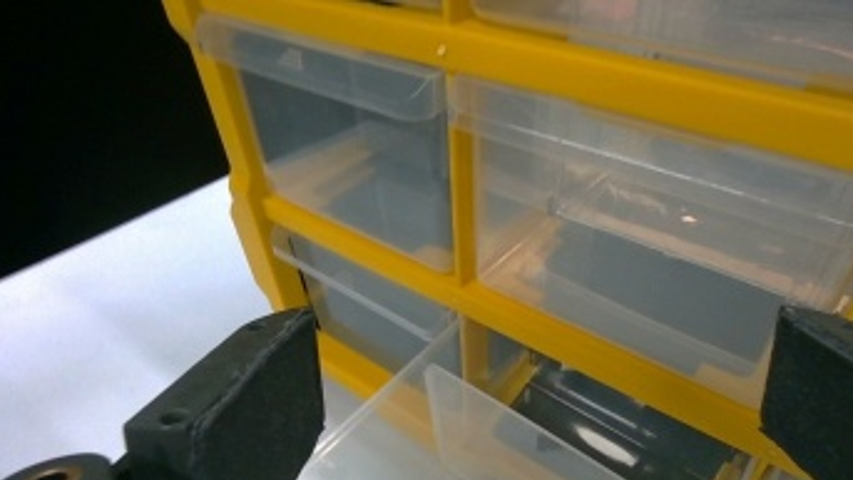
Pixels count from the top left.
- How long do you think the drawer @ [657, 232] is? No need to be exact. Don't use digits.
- Eleven centimetres
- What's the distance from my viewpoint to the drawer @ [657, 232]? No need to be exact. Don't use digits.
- Sixteen centimetres
